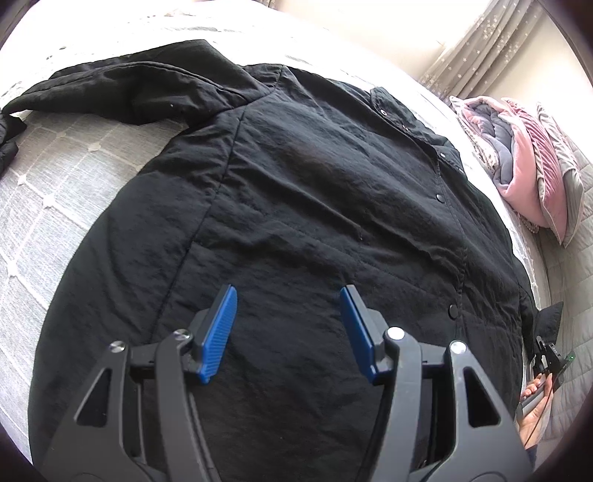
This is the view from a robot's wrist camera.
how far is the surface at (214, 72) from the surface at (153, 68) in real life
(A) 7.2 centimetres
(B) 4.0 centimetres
(A) 7.2 centimetres
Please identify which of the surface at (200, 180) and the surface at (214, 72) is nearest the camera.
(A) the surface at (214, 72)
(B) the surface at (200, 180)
(B) the surface at (200, 180)
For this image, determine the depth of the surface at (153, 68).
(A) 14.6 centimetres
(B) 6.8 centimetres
(A) 14.6 centimetres
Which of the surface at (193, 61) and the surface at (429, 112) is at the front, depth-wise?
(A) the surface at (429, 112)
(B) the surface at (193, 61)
(B) the surface at (193, 61)
